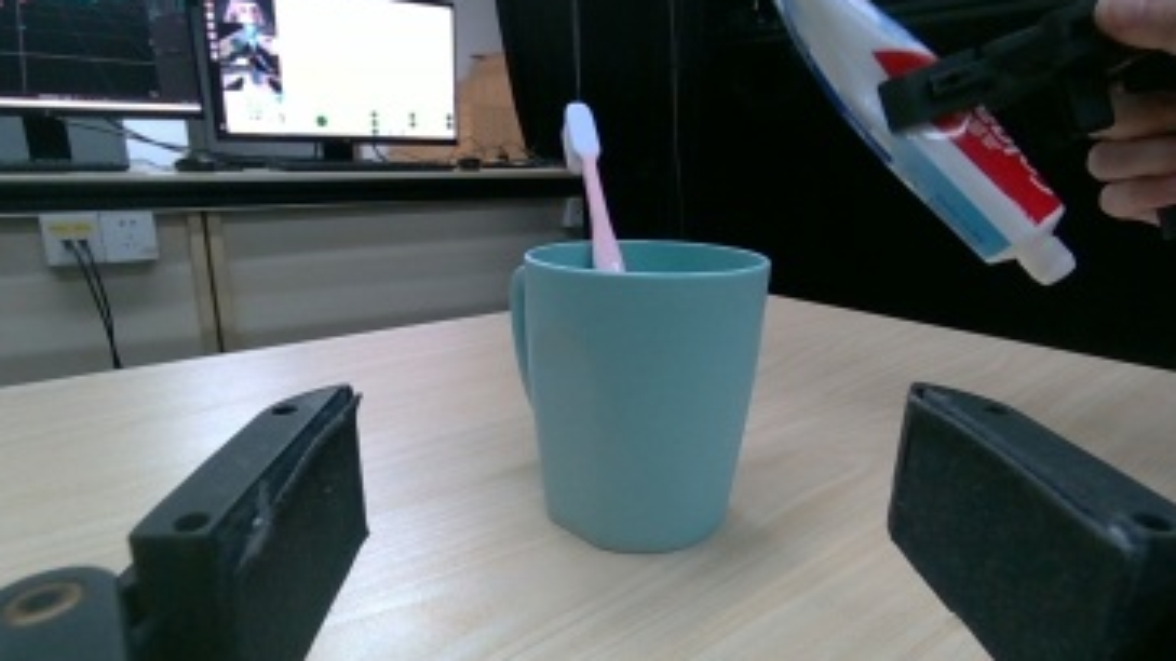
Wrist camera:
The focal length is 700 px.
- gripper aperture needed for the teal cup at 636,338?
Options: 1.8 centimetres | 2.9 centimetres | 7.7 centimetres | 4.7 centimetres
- 7.7 centimetres
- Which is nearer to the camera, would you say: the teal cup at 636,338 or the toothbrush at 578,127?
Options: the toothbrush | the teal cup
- the teal cup
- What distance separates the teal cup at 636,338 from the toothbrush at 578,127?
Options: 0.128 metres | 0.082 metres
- 0.128 metres
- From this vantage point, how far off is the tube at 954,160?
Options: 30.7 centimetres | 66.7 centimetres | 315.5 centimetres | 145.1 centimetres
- 30.7 centimetres
